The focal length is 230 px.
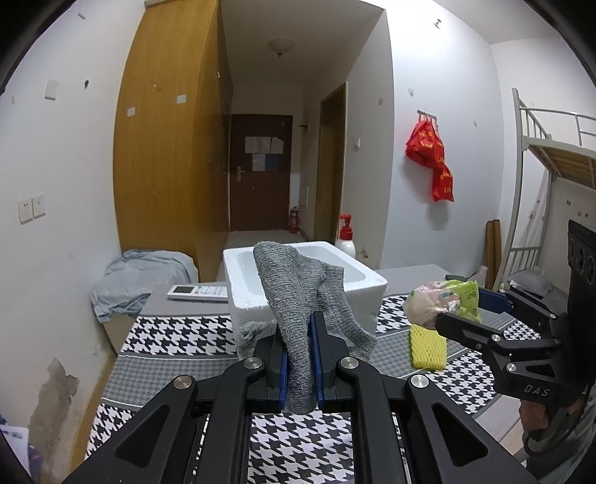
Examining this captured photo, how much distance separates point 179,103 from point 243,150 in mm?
2547

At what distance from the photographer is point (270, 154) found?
3.52 metres

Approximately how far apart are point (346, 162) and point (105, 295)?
6.984 feet

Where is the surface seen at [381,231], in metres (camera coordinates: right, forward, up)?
(0.579, 1.550, 0.199)

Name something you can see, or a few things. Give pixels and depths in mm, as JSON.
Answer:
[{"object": "yellow sponge", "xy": [427, 344], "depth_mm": 339}, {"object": "remote control", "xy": [197, 292], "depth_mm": 486}, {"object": "grey knitted sock", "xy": [302, 298], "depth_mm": 108}]

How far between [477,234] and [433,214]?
74.2 centimetres

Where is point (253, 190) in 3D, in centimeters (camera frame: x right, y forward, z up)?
(-77.2, 367.5, 115.0)

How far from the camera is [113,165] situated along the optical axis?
1.02 meters

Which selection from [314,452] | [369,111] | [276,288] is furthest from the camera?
[369,111]

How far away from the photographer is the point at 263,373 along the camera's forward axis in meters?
0.08

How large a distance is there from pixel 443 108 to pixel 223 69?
7.031ft

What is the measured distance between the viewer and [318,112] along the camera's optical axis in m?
2.59

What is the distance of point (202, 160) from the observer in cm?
148.0

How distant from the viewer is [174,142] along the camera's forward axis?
1.09 metres

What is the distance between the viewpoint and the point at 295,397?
3.48 inches

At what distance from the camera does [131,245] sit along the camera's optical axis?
1243 millimetres

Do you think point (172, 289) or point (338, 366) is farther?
point (172, 289)

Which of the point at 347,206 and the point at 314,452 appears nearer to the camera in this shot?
the point at 314,452
